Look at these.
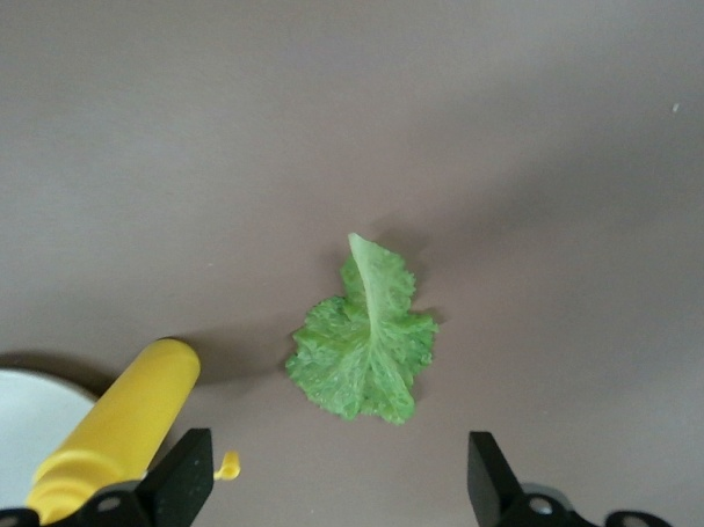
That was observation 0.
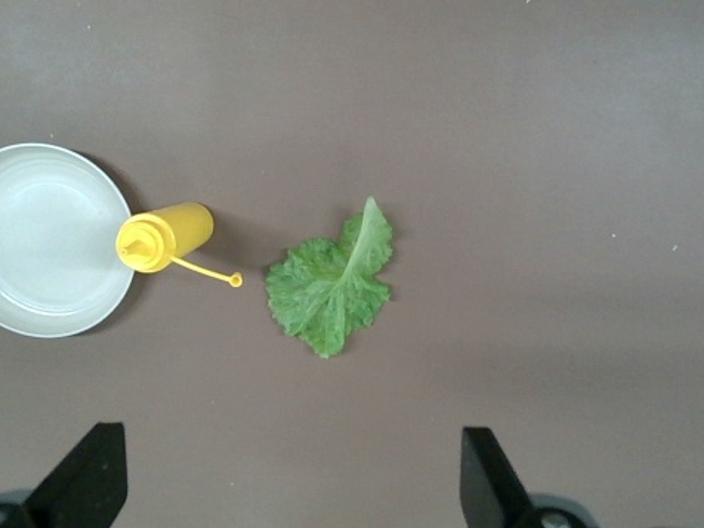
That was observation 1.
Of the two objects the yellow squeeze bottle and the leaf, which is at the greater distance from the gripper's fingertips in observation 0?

The leaf

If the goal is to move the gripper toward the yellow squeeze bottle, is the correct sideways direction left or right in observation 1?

Left

